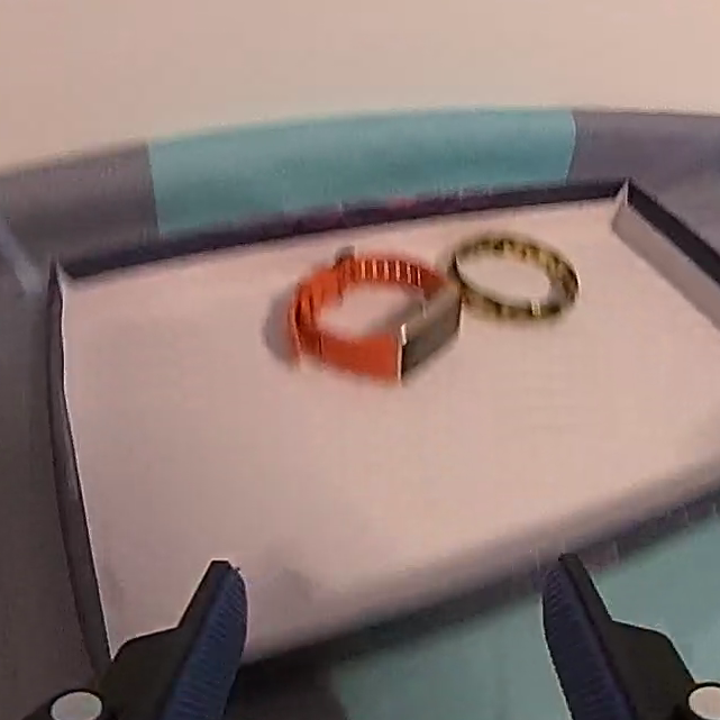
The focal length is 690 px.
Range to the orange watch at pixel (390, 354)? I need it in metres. It's 0.252 m away.
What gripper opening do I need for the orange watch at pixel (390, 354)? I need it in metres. It's about 0.066 m across.
